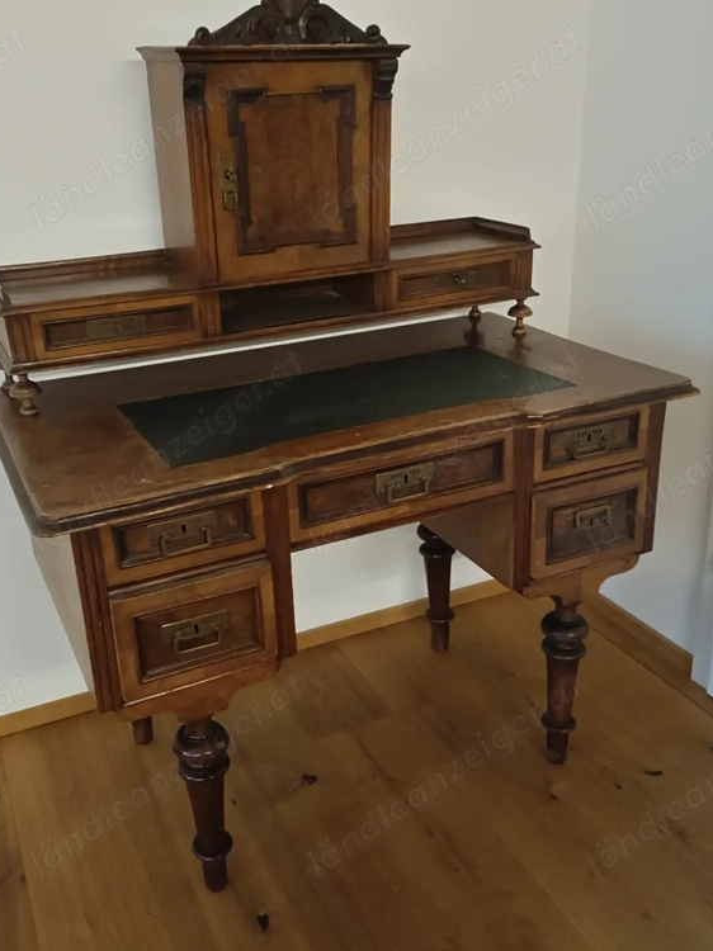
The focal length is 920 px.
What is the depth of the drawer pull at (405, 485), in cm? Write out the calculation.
Edges: (375, 488), (434, 474)
Physical span ~ 9.6 cm
Span in the image = sqrt((434 - 375)**2 + (488 - 474)**2) = 61 px
Depth = focal length * physical span / span in the image = 920 * 9.6 / 61 = 144.8 cm
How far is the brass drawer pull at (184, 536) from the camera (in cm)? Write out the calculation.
Edges: (155, 539), (217, 525)
Physical span ~ 8.8 cm
Span in the image = sqrt((217 - 155)**2 + (539 - 525)**2) = 64 px
Depth = focal length * physical span / span in the image = 920 * 8.8 / 64 = 126.5 cm
